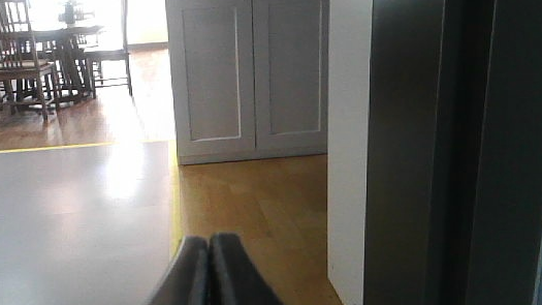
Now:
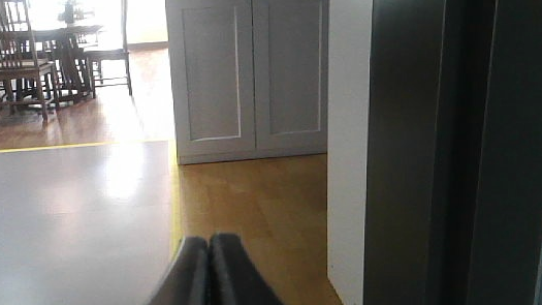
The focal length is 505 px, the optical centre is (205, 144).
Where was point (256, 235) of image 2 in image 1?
[256, 235]
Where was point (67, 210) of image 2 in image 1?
[67, 210]
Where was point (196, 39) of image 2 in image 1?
[196, 40]
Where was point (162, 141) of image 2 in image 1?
[162, 141]
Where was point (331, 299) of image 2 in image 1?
[332, 299]
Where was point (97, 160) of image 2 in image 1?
[98, 161]
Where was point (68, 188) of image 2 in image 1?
[68, 189]
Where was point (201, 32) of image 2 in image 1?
[202, 32]
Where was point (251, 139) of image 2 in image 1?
[251, 139]
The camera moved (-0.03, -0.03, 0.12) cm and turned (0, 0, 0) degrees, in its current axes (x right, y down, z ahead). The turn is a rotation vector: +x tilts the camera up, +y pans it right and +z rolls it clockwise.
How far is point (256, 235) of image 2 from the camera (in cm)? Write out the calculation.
In image 1: (256, 235)
Lens distortion: small
Corrected for the turn = (256, 235) rotated by (0, 0, 0) degrees = (256, 235)
Disparity in x = 256 - 256 = 0 px, too small to triangulate
Depth by eye ~ 204.1 cm
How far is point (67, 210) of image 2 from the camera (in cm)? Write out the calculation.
In image 1: (67, 210)
Lens distortion: small
Corrected for the turn = (67, 210) rotated by (0, 0, 0) degrees = (67, 210)
Disparity in x = 67 - 67 = 0 px, too small to triangulate
Depth by eye ~ 239.8 cm
